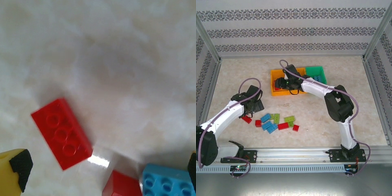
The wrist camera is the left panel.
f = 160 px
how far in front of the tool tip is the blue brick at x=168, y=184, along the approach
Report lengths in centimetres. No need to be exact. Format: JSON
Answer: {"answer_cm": 3}
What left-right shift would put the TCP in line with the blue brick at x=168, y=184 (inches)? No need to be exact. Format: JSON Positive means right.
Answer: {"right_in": 2}
